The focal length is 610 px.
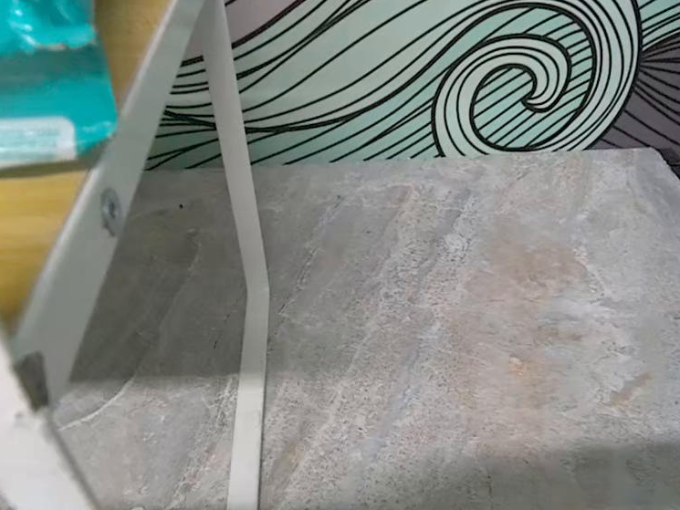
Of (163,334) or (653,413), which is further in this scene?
(163,334)

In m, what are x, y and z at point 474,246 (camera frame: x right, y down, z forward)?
(0.077, -0.003, 0.353)

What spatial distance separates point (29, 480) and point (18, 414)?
0.013 m

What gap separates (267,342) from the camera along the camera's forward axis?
0.985 feet

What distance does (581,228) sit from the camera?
1.192 ft

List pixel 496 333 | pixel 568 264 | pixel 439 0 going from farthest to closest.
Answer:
pixel 439 0 > pixel 568 264 > pixel 496 333

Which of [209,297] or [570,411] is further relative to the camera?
[209,297]

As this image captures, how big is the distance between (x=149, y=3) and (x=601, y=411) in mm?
228

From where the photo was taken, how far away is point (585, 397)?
27.1cm

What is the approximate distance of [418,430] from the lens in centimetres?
25.9

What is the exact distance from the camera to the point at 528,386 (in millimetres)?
276

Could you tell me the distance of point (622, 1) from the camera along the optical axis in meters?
0.412

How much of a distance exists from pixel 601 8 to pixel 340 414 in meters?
0.310

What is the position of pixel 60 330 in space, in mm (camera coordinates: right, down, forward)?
(-38, 10, 84)

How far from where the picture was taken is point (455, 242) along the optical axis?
1.171 feet

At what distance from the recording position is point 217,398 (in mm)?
274

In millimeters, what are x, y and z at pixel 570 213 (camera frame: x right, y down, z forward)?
(139, -21, 373)

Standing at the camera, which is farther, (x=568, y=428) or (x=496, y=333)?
(x=496, y=333)

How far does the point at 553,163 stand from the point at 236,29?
22.3 centimetres

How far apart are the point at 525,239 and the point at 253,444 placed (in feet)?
0.639

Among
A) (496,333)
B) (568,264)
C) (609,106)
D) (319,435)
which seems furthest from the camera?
(609,106)

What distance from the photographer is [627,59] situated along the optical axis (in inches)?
17.02
